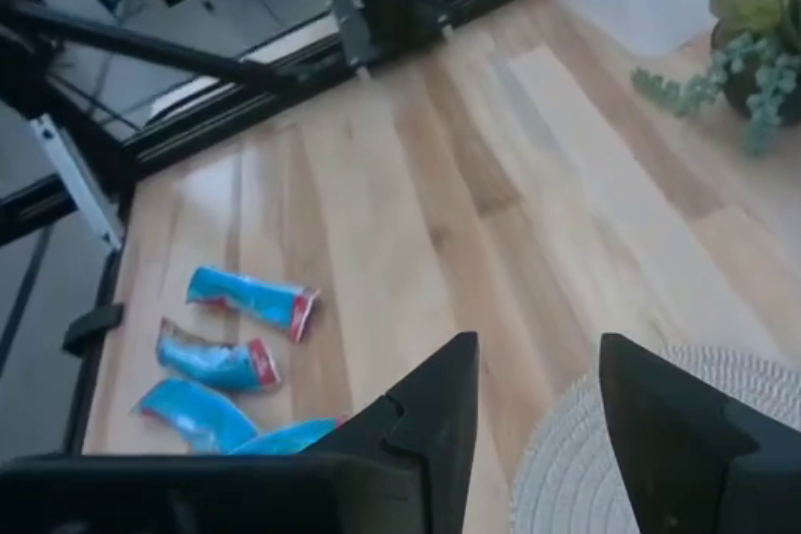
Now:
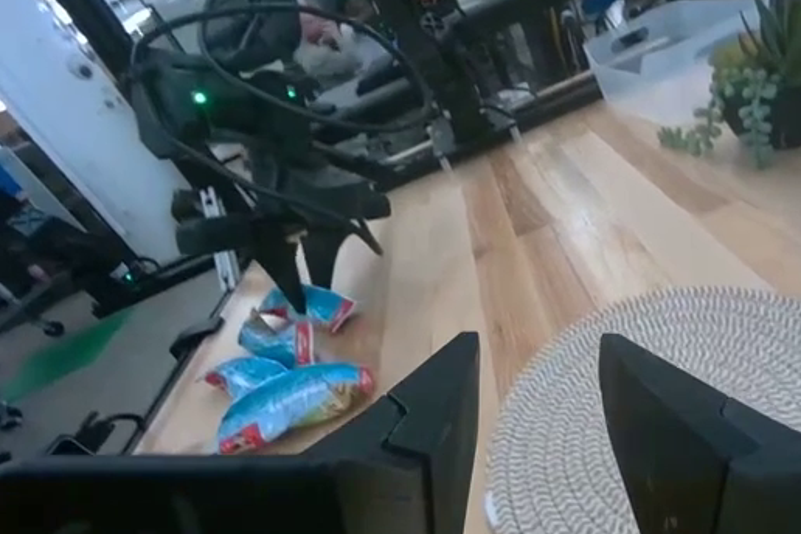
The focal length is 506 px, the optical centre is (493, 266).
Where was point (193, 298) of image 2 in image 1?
[65, 262]
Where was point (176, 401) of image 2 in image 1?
[99, 433]
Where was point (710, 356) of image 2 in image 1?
hidden
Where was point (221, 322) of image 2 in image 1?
[121, 310]
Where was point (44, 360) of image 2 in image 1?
out of view
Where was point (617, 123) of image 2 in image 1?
[574, 34]
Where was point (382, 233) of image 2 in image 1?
[303, 182]
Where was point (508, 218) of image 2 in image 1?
[463, 183]
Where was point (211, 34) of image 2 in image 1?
out of view
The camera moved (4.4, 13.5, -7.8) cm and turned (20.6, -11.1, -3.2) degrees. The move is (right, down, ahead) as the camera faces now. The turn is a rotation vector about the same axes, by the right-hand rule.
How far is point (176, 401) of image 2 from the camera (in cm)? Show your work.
Same point in image 1: (99, 433)
Lens distortion: small
Without the rotation = (99, 433) rotated by (-20.6, 11.1, 3.2) degrees = (169, 608)
Disparity in y = 608 - 401 = 207 px
Pixels from centre = 608 - 266 = 342 px
Depth = (focal length * move down - pixels from centre * move ahead) / disparity = (506 * 13.5 - 342 * (-7.8)) / 207 = (6831 - (-2667.6)) / 207 = 9498.6 / 207 = 45.9 cm
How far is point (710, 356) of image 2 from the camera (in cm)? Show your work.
Same point in image 1: hidden, so can't triangulate
Depth by eye ≈ 25.8 cm
